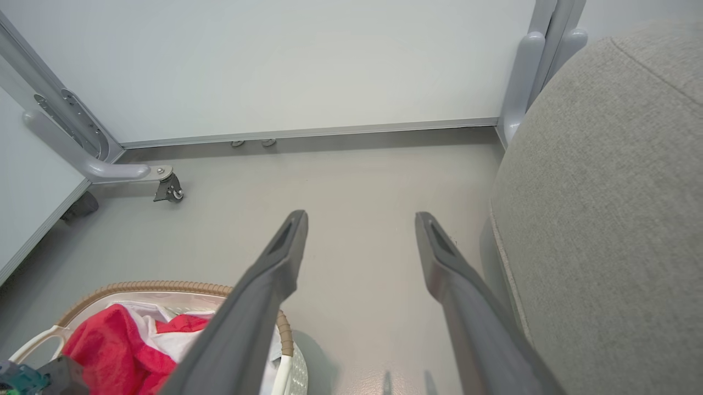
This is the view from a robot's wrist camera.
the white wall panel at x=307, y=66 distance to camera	50.2 centimetres.
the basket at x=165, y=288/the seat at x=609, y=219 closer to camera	The seat.
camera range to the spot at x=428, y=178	56.0 centimetres.
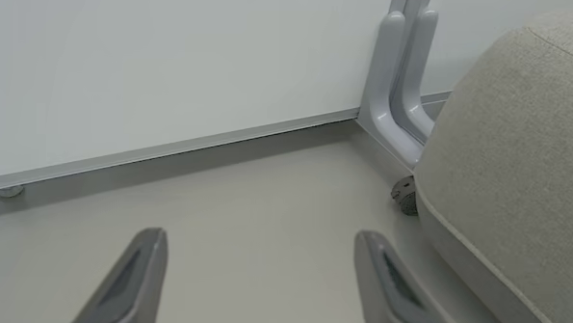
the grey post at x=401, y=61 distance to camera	79.5 centimetres.
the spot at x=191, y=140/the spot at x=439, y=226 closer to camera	The spot at x=439, y=226.
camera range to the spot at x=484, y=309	59.9 centimetres.
